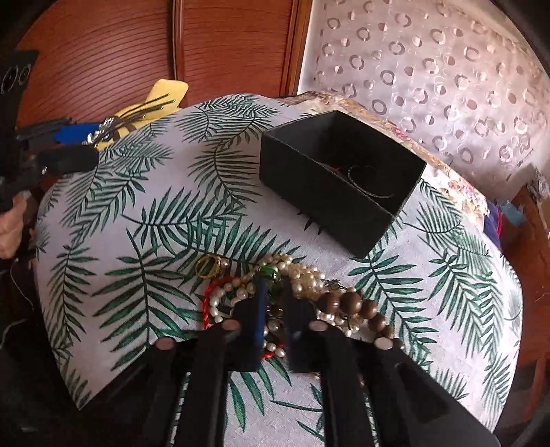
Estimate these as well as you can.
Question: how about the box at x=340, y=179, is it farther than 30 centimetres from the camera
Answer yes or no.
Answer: no

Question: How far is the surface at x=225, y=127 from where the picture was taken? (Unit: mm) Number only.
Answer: 288

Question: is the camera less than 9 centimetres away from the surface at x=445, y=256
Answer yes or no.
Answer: no

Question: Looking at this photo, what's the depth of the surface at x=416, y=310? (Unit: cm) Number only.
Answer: 14.3

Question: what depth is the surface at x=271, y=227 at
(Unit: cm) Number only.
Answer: 18.4

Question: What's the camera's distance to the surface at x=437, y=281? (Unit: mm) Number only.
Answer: 160

